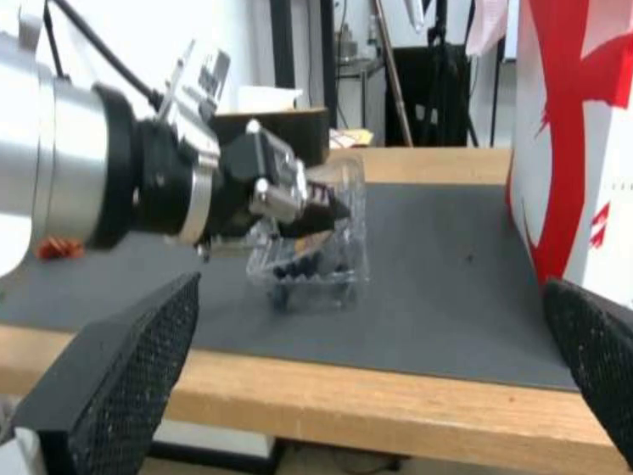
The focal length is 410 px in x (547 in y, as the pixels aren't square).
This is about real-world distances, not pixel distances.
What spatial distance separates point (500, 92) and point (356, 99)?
1385 millimetres

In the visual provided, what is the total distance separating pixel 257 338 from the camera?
334 millimetres

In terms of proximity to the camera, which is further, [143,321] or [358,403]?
[358,403]

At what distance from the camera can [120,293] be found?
41.5cm

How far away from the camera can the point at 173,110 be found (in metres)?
0.27

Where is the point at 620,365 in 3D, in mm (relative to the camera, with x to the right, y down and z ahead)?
(65, 20, 84)

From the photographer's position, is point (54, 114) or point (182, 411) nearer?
point (54, 114)

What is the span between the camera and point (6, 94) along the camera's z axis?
0.644 feet

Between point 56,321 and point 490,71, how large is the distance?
2.78m

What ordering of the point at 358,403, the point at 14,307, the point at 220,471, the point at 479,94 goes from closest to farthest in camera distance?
the point at 358,403
the point at 14,307
the point at 220,471
the point at 479,94

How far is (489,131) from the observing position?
2722 millimetres

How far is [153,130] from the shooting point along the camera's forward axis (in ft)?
0.82

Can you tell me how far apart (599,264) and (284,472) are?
46.01 inches

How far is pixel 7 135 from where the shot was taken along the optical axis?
19.4 centimetres

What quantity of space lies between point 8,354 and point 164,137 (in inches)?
8.69

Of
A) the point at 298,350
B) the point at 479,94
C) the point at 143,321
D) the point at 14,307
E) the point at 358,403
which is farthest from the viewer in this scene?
the point at 479,94

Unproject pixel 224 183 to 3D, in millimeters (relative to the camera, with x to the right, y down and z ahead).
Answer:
(-59, -25, 269)

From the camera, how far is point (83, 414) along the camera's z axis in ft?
0.23

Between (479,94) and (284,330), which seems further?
(479,94)

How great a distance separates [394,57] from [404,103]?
0.23 metres

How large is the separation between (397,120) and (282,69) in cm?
183.6

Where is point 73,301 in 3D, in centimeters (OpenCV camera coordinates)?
(-23.7, 4.7, 40.9)

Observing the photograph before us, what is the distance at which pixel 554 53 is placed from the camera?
0.29 metres
